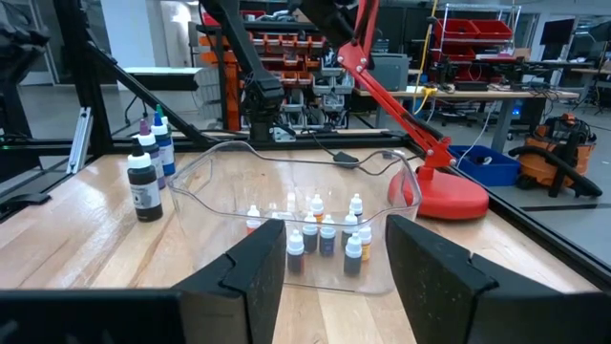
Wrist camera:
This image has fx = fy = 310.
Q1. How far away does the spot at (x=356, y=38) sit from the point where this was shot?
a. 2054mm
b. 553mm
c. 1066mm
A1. b. 553mm

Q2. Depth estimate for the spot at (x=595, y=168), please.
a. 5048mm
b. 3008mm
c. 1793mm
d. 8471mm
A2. b. 3008mm

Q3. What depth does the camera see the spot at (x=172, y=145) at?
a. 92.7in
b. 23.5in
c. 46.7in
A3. b. 23.5in

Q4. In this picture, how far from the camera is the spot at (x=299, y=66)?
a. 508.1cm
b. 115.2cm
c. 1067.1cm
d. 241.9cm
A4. d. 241.9cm

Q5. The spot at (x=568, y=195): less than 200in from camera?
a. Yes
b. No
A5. a. Yes

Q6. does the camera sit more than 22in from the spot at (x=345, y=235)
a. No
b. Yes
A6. a. No

